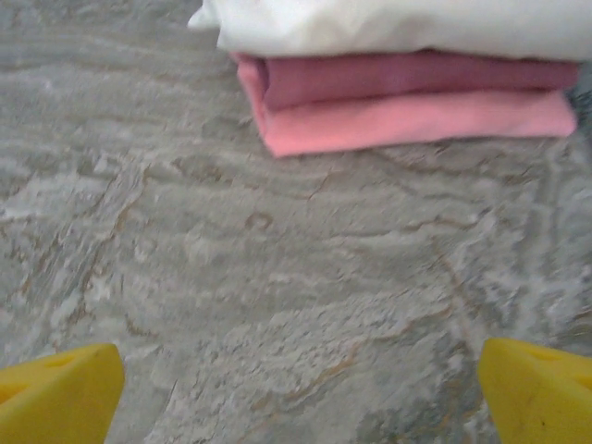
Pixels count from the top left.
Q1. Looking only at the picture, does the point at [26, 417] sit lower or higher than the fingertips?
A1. Lower

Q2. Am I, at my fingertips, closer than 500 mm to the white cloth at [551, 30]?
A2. Yes

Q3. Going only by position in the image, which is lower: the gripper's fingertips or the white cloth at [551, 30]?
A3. The gripper's fingertips

